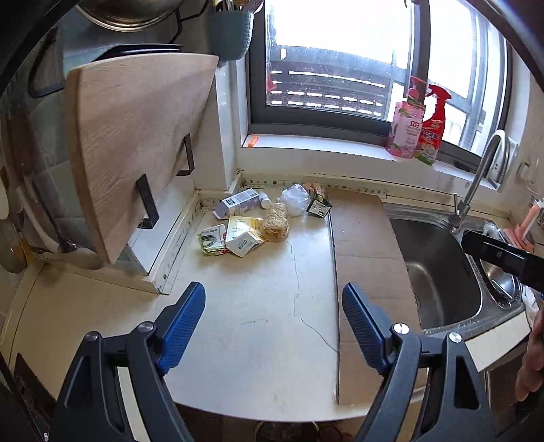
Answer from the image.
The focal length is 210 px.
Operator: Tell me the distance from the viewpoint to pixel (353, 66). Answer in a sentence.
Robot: From where the picture was taken, pixel (353, 66) is about 46.4 cm away.
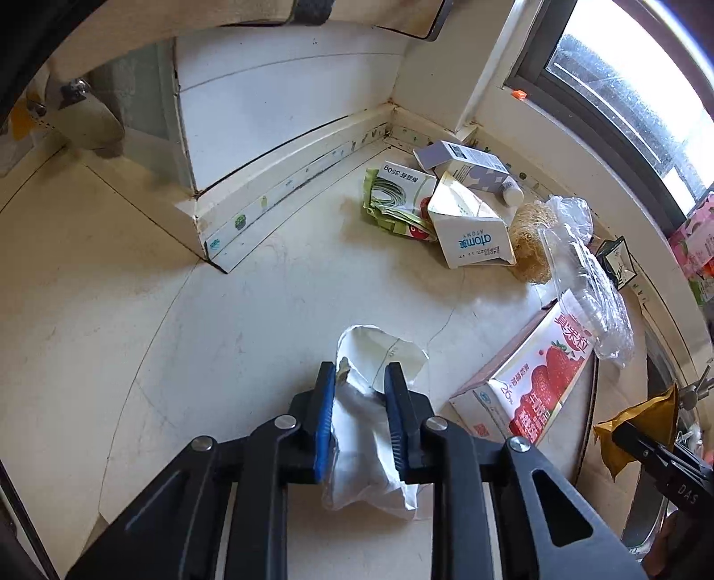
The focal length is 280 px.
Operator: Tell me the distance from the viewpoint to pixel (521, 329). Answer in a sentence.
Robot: From where the picture was taken, pixel (521, 329) is about 18.9 cm away.
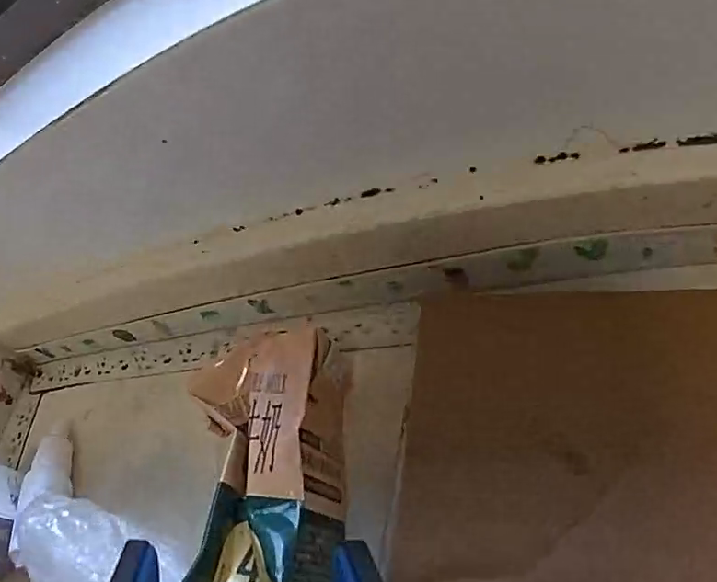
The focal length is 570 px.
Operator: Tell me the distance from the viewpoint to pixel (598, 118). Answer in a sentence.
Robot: From where the picture was taken, pixel (598, 118) is about 14.1 cm away.
